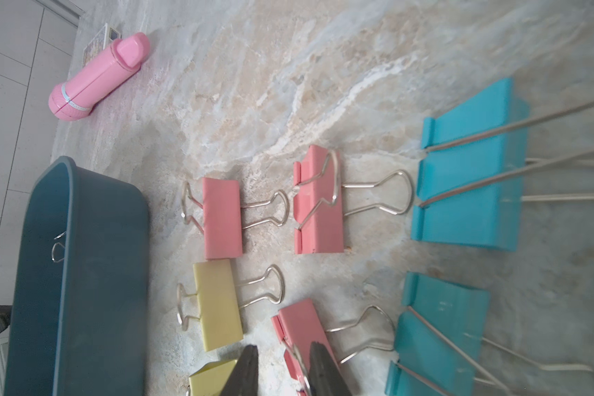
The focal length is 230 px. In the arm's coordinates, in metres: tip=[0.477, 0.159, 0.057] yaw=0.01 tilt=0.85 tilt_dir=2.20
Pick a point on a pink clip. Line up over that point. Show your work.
Pink clip: pixel (307, 325)
Where the gripper would land: (305, 343)
Error right in the picture ≈ -0.002 m
Error up in the picture ≈ 0.007 m
Picture right, in the arm's axes = (cos(yaw), sin(yaw)) = (cos(0.01), sin(0.01)) = (1.000, 0.010)
Picture up, in the arm's axes = (-sin(yaw), cos(yaw)) = (-0.010, 1.000)
Move = error right × picture right + error up × picture up = -0.002 × (1.000, 0.010) + 0.007 × (-0.010, 1.000) = (-0.002, 0.007) m
Goal = tip + move = (0.477, 0.159) + (-0.002, 0.007) = (0.475, 0.166) m
Length of the move = √((-0.002)² + 0.007²) = 0.007 m
Lined up before the move (within 0.02 m)? 0.007 < 0.02, so yes
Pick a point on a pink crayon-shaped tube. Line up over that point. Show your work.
Pink crayon-shaped tube: pixel (100, 75)
Where the gripper would land: (305, 343)
Error right in the picture ≈ -0.272 m
Error up in the picture ≈ 0.249 m
Picture right, in the arm's axes = (cos(yaw), sin(yaw)) = (cos(0.01), sin(0.01)) = (1.000, 0.010)
Picture up, in the arm's axes = (-sin(yaw), cos(yaw)) = (-0.010, 1.000)
Move = error right × picture right + error up × picture up = -0.272 × (1.000, 0.010) + 0.249 × (-0.010, 1.000) = (-0.274, 0.246) m
Goal = tip + move = (0.477, 0.159) + (-0.274, 0.246) = (0.203, 0.405) m
Length of the move = √((-0.274)² + 0.246²) = 0.368 m
Lined up before the move (within 0.02 m)? 0.368 ≥ 0.02, so no
